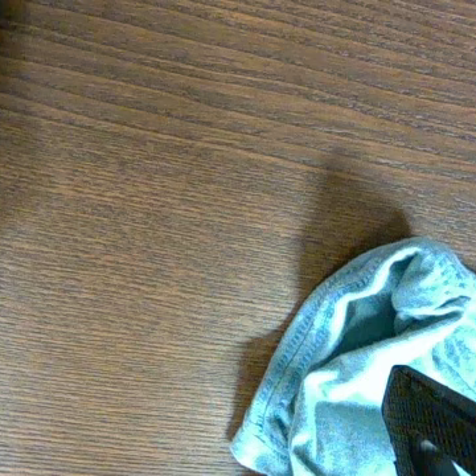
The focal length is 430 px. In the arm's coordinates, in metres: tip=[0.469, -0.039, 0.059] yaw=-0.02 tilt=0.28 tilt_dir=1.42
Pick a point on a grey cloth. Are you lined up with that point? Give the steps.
Grey cloth: pixel (403, 310)
Where the gripper would land: (171, 295)
Gap right in the picture ≈ 0.082 m
Gap up in the picture ≈ -0.001 m
Picture right, in the arm's axes = (cos(yaw), sin(yaw)) = (cos(-0.02), sin(-0.02)) = (1.000, -0.020)
Picture up, in the arm's axes = (-sin(yaw), cos(yaw)) = (0.020, 1.000)
Move = gap right · picture right + gap up · picture up = 0.082 · (1.000, -0.020) + (-0.001) · (0.020, 1.000) = (0.082, -0.003) m
New position = tip + move = (0.469, -0.039) + (0.082, -0.003) = (0.551, -0.042) m
Distance to move = √(0.082² + (-0.003)²) = 0.082 m
Lined up (within 0.02 m)? 0.082 ≥ 0.02, so no
